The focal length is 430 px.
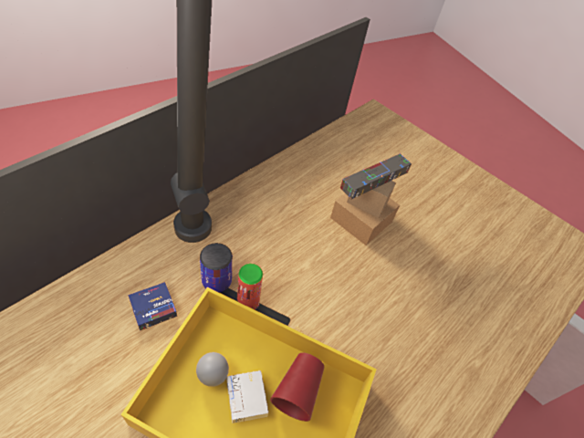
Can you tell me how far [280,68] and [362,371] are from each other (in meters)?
0.882

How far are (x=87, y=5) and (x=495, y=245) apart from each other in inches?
98.27

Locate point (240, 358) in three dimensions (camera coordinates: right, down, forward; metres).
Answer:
(-0.113, 0.304, 0.943)

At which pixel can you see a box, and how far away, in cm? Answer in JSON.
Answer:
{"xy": [246, 397], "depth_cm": 86.7}

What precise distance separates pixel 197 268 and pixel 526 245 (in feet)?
3.027

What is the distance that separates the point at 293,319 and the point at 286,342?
0.217 ft

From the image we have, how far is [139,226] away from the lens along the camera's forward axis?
1.283 m

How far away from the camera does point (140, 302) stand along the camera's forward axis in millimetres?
970

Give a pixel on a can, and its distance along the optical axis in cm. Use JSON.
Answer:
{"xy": [216, 266], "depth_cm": 95.7}

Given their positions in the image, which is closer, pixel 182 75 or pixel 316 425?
pixel 182 75

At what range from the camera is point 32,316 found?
94.8 cm

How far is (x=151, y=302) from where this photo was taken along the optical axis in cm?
97.4

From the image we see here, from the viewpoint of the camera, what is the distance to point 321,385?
0.929 m

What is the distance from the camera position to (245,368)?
0.931 metres

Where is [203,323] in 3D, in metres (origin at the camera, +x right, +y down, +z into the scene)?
(-0.204, 0.239, 0.983)

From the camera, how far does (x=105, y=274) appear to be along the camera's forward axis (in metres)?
1.035

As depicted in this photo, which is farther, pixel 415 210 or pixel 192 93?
pixel 415 210

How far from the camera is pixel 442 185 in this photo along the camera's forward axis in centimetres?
137.3

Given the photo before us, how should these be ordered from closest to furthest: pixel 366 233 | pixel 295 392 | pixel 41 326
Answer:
pixel 295 392 → pixel 41 326 → pixel 366 233
